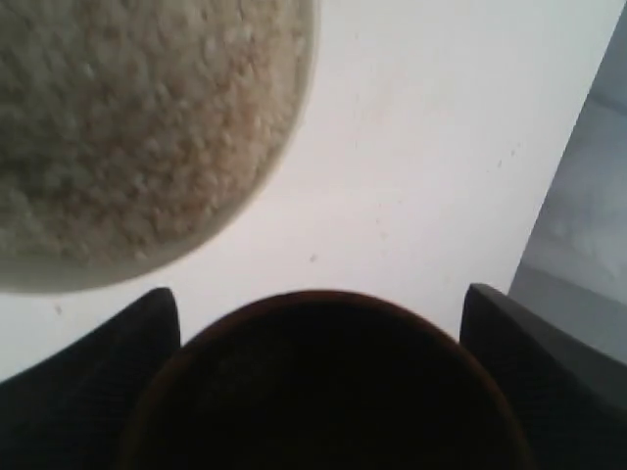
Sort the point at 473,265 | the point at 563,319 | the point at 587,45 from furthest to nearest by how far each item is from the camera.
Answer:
the point at 563,319 > the point at 473,265 > the point at 587,45

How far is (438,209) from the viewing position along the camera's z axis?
340mm

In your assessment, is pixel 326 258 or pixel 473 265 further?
pixel 473 265

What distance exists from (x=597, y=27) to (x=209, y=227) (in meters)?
0.335

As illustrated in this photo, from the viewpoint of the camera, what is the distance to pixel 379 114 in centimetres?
26.0

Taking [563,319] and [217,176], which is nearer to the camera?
[217,176]

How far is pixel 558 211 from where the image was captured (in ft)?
1.915

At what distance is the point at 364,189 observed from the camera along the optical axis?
0.927ft

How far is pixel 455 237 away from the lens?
0.373 metres

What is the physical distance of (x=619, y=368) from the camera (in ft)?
0.269

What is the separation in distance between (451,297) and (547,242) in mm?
267

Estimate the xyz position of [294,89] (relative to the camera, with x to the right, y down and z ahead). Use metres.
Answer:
(-0.006, -0.040, 0.152)

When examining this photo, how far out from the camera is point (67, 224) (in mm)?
135

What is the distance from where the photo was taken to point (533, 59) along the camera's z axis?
12.66 inches

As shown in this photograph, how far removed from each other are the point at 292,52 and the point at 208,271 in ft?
0.425

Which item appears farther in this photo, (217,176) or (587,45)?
(587,45)

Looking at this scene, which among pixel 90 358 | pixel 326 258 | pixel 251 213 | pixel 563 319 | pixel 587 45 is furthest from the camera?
pixel 563 319

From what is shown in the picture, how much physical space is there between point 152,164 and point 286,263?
14.1 cm

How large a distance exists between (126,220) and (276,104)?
0.057 metres

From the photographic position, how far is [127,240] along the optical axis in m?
0.146

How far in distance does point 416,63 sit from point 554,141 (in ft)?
0.647

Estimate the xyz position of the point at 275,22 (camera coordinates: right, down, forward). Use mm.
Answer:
(-11, -55, 140)

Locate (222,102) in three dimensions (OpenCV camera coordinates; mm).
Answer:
(-26, -33, 142)
